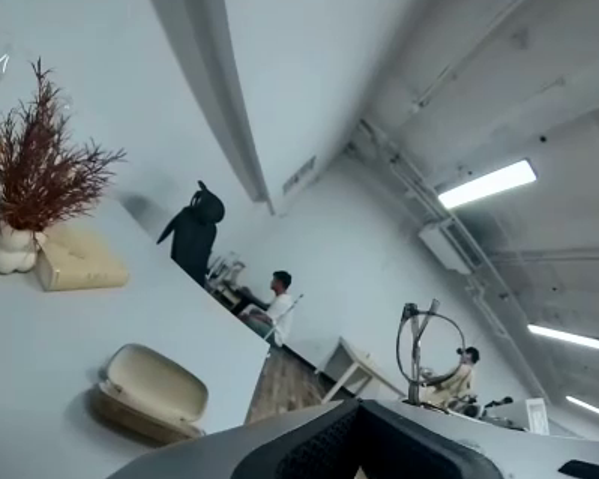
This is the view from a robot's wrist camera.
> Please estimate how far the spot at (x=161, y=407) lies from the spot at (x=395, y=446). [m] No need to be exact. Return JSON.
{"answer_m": 0.4}
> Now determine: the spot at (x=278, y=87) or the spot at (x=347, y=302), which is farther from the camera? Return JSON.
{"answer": "spot at (x=347, y=302)"}
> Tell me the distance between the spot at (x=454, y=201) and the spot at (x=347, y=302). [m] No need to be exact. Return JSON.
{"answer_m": 2.0}
